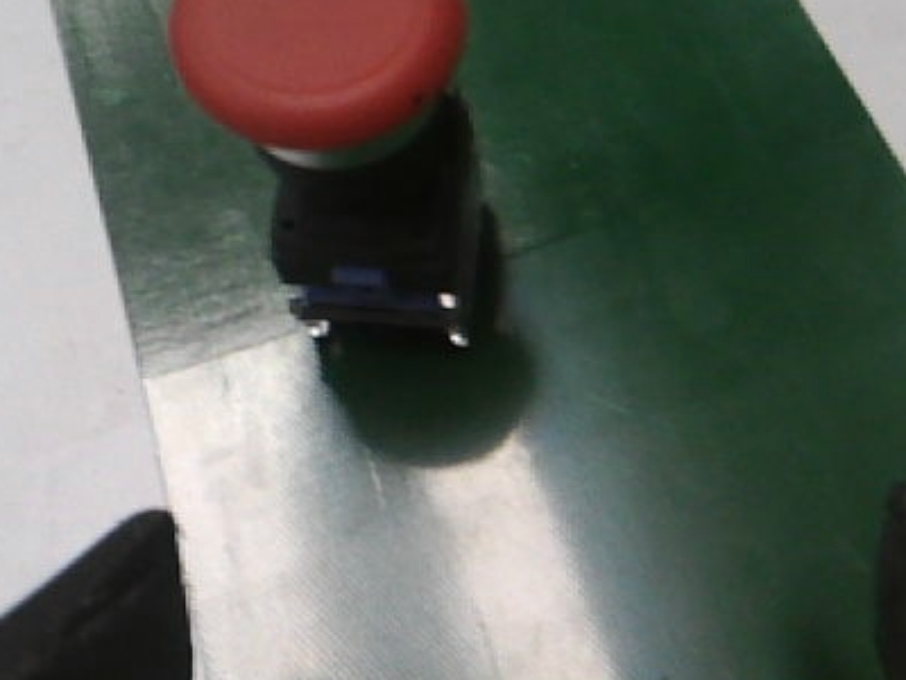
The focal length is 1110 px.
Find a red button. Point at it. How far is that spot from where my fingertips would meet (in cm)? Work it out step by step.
Where the fingertips would meet: pixel (551, 586), depth ≈ 11.7 cm
Red button: pixel (315, 28), depth ≈ 13.3 cm
Forward = object depth − fingertip depth = 13.3 − 11.7 = 1.6 cm
Right of the fingertips ≈ -2.8 cm
Down from the fingertips ≈ -6.2 cm
Straight-line distance = √(forward² + right² + down²) = √(1.6² + (-2.8)² + (-6.2)²) = 7.0 cm
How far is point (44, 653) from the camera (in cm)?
8.5
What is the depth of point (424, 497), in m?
0.189
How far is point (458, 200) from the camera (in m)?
0.168
